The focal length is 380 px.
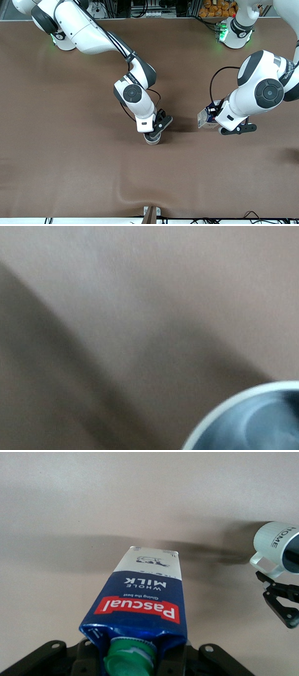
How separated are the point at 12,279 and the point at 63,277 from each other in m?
0.035

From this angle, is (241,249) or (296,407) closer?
(296,407)

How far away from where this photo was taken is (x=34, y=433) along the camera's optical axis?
0.788 feet

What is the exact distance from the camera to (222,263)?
22.7cm

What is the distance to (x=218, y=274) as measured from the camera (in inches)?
8.92

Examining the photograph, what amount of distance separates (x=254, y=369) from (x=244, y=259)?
67 mm

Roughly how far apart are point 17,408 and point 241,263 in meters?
0.164

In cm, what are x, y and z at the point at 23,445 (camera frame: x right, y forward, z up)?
(-7.7, 24.1, -6.6)

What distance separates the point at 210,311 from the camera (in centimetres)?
22.4

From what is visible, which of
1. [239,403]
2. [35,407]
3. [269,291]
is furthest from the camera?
[35,407]

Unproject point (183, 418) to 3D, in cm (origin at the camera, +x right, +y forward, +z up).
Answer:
(2.0, 21.9, -4.7)

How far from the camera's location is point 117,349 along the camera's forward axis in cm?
23.5

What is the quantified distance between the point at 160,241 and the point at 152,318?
0.049 metres

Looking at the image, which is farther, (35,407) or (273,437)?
(35,407)

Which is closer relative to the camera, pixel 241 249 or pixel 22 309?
pixel 241 249

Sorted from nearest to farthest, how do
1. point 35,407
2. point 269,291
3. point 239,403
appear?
point 239,403 < point 269,291 < point 35,407

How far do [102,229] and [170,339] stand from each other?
0.085 m

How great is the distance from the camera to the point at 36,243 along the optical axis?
0.260 metres

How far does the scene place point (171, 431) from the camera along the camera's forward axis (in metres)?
0.219

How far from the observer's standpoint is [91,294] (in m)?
0.245

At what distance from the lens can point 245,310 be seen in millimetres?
219

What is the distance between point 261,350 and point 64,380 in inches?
4.76

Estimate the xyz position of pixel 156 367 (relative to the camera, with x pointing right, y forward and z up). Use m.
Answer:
(0.005, 0.227, -0.017)
